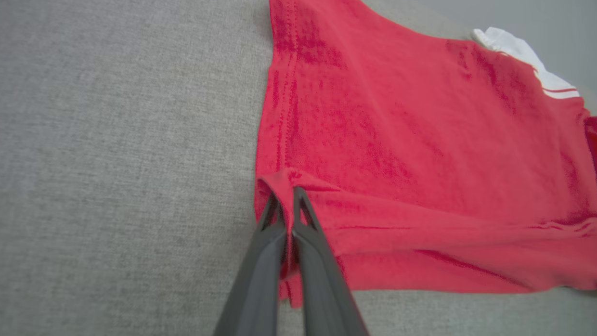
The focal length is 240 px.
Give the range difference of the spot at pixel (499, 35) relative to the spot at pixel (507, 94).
5.2cm.
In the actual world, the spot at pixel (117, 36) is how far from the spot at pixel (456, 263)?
25.3cm.
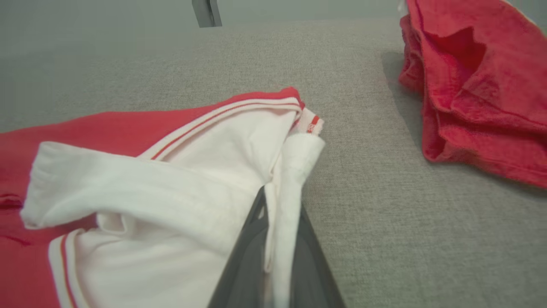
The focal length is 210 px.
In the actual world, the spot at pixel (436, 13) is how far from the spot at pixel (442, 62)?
6.4cm.
